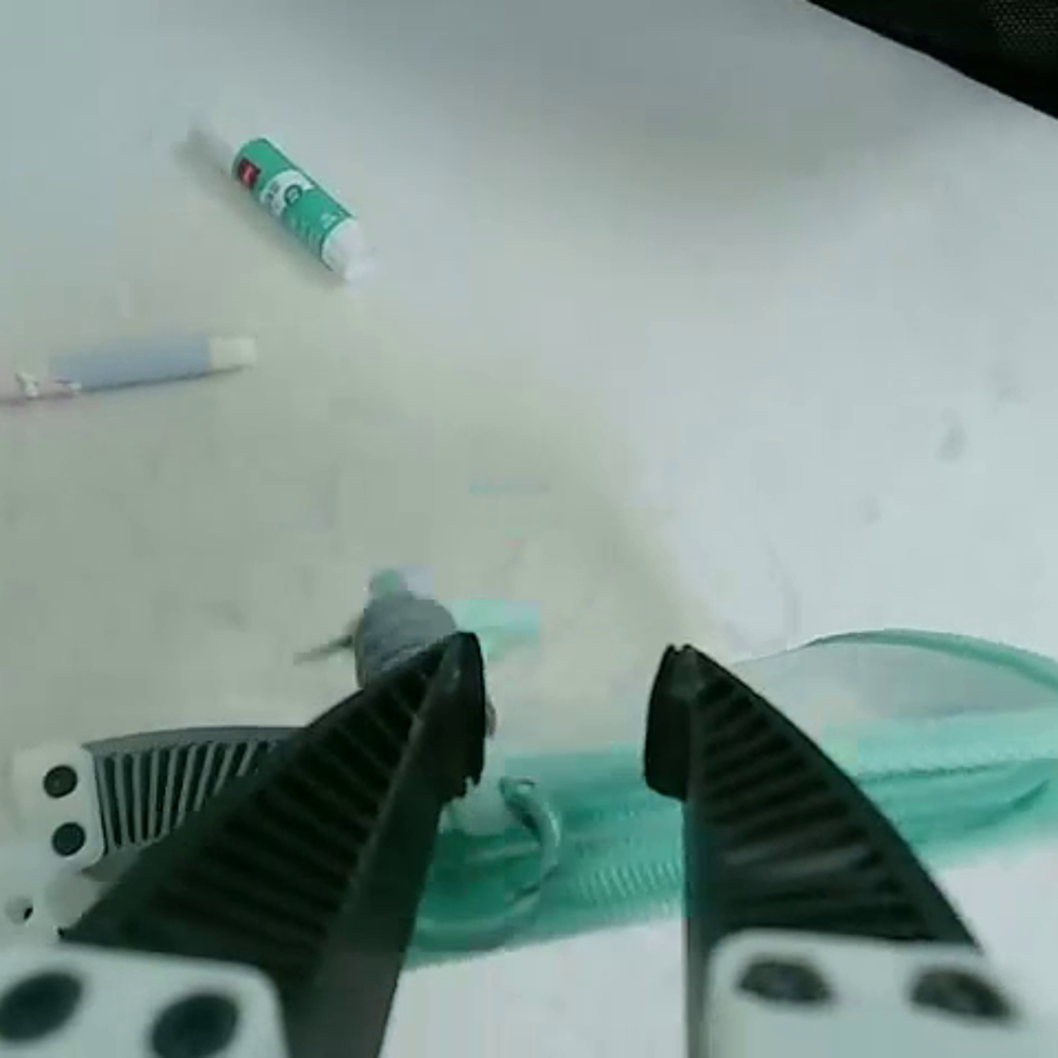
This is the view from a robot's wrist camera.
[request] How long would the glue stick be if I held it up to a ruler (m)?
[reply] Roughly 0.083 meters
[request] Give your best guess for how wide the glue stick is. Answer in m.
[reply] Roughly 0.019 meters
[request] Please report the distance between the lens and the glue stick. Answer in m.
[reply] Roughly 0.358 meters
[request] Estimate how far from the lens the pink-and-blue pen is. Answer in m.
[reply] Roughly 0.342 meters
